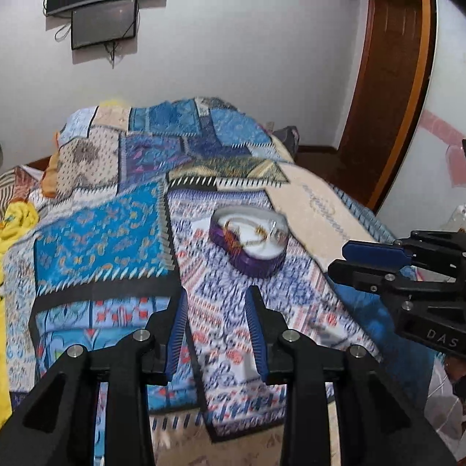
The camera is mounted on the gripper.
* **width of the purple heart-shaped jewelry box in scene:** 0.092 m
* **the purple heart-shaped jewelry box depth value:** 0.256 m
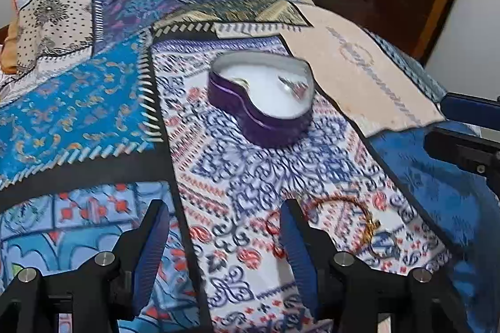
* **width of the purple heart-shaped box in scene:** 0.092 m
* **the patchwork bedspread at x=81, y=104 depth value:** 0.262 m
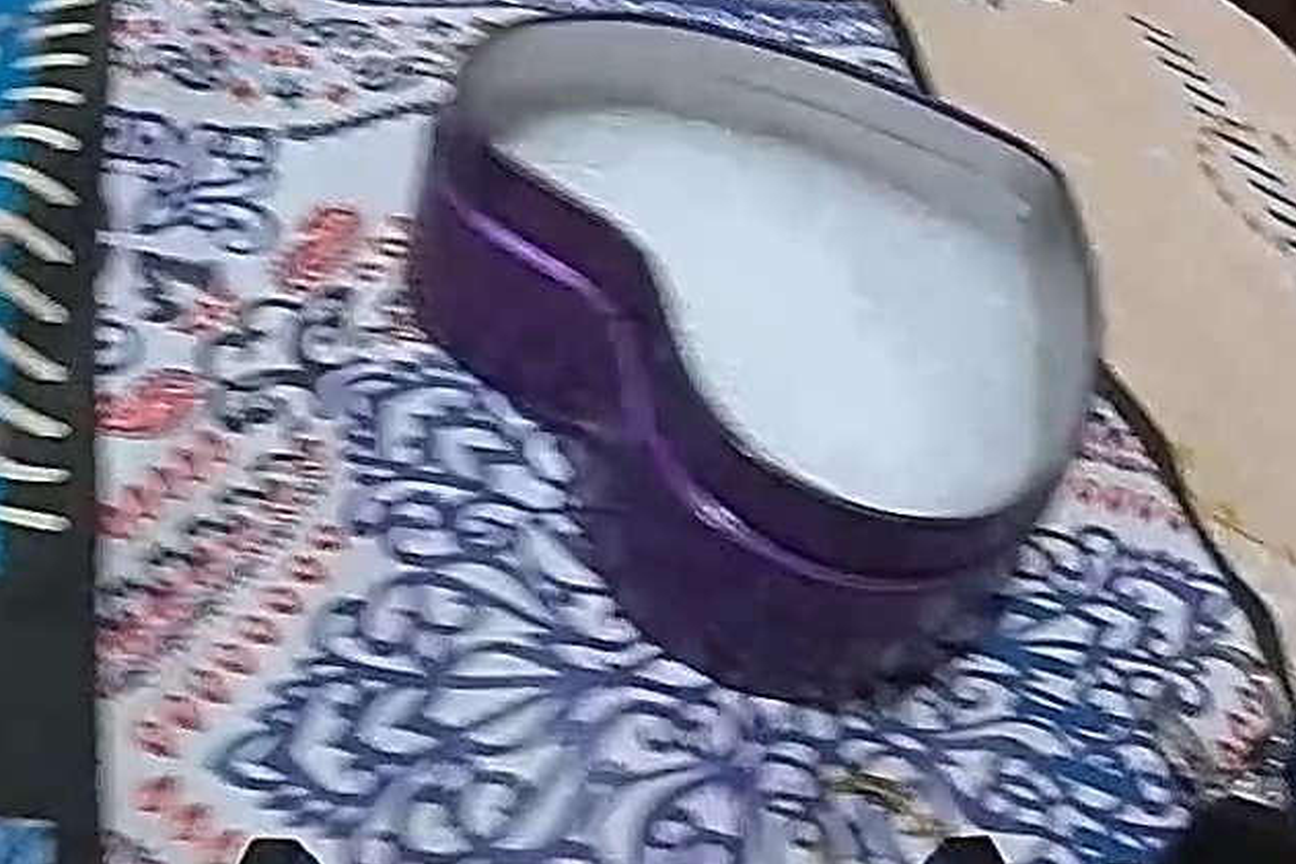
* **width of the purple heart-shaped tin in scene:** 0.090 m
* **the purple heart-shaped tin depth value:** 0.157 m
